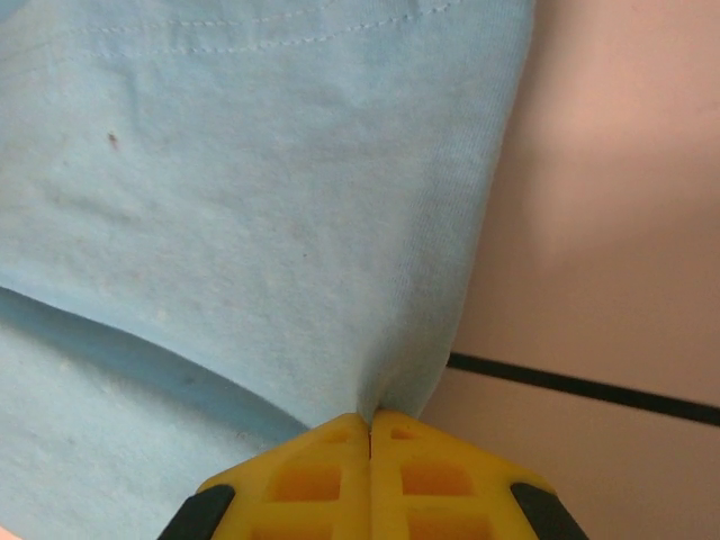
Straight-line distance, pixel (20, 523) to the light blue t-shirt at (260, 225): 14.4 cm.
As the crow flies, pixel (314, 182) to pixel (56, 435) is 12.7 cm.
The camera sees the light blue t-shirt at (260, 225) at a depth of 12.7 cm.
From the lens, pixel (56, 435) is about 15.2 cm away.
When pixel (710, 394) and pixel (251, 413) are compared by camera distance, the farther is pixel (251, 413).
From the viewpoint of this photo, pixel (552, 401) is 9.8 cm away.
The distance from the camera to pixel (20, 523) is 15.9 cm.
